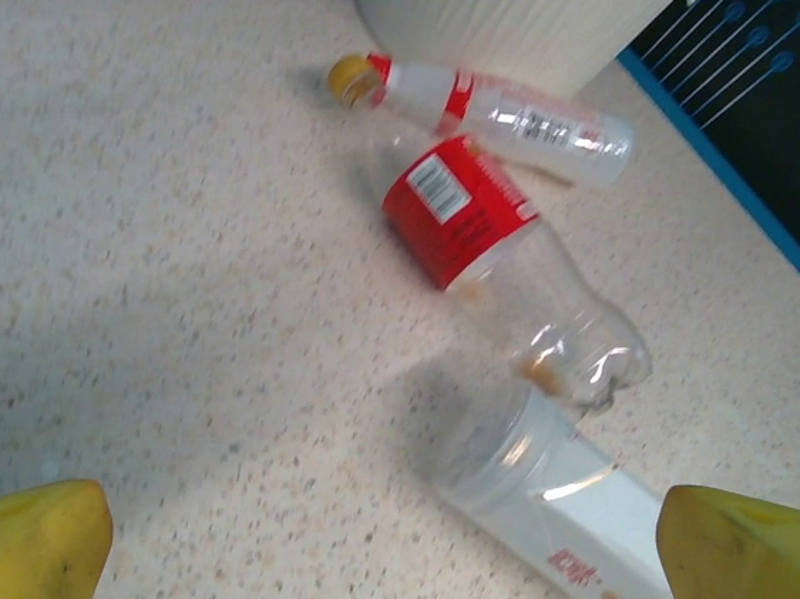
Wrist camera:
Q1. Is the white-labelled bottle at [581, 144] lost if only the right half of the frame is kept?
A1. no

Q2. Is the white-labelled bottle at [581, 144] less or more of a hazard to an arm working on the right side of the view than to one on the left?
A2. more

